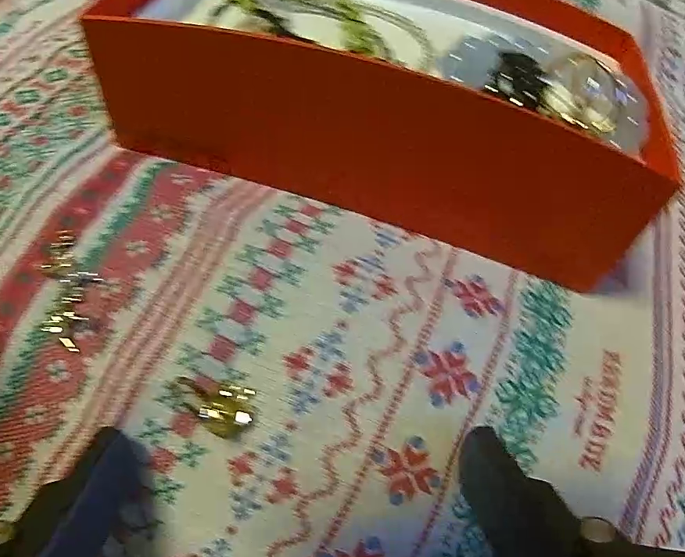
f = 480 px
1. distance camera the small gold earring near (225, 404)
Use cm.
11.5 cm
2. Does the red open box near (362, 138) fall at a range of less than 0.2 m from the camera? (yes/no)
Yes
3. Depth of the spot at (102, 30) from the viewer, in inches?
4.7 in
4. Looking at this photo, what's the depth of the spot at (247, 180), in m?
0.155 m
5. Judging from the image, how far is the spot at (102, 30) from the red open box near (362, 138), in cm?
8.7 cm
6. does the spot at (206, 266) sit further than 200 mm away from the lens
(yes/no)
No
